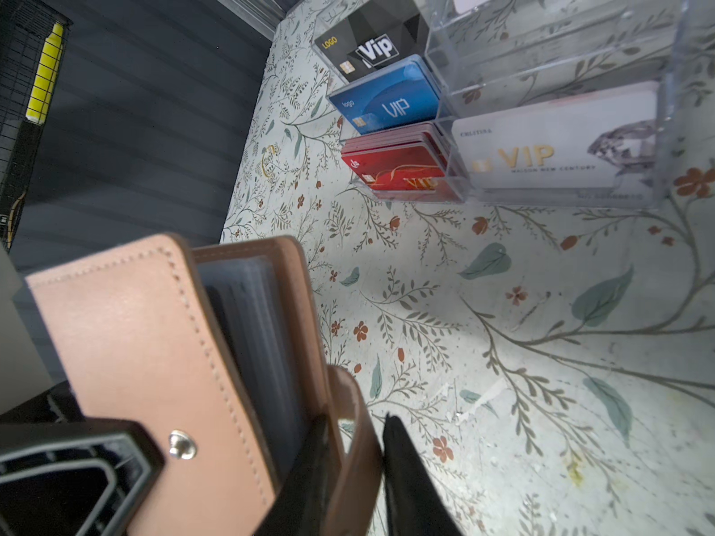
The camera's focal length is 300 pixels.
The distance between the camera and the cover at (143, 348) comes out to 7.7 cm.
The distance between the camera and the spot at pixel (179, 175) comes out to 59.1 cm.
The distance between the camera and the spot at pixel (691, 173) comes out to 13.2 cm.
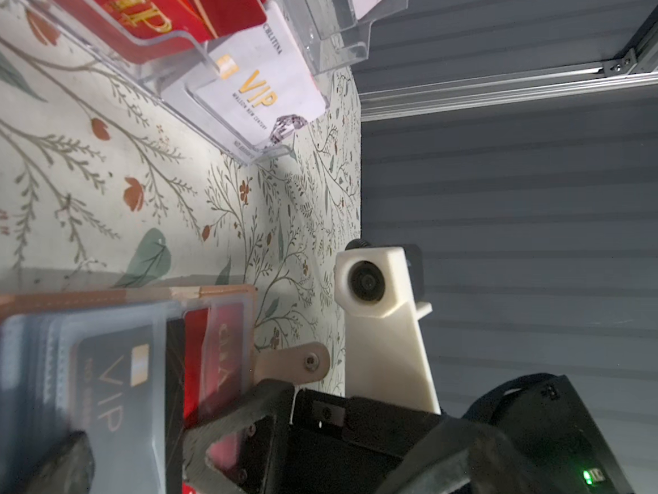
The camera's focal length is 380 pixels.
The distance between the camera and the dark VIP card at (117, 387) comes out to 10.8 cm.
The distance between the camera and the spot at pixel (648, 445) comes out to 62.6 cm.
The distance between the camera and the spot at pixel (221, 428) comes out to 16.4 cm.
